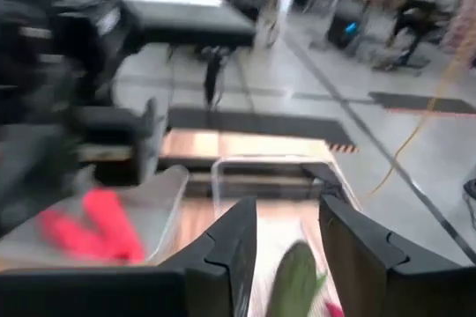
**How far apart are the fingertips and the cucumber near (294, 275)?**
8.9 in

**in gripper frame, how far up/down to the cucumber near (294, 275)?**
down by 6.6 in

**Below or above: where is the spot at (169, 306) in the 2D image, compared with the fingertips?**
below

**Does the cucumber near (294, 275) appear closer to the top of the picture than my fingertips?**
no

